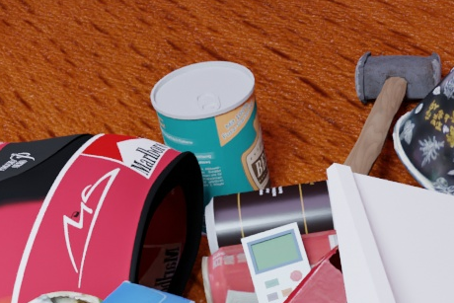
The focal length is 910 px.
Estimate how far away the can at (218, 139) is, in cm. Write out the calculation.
Endpoints: (196, 63), (225, 195)
True size ~ 13.5 cm
Size in pixels = sqrt((225 - 196)**2 + (195 - 63)**2) = 135 px
Depth = focal length * true size / size in pixels = 910 * 13.5 / 135 = 91.0 cm
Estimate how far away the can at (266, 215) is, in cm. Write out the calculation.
Endpoints: (205, 225), (329, 202)
True size ~ 12.0 cm
Size in pixels = sqrt((329 - 205)**2 + (225 - 202)**2) = 126 px
Depth = focal length * true size / size in pixels = 910 * 12.0 / 126 = 86.7 cm
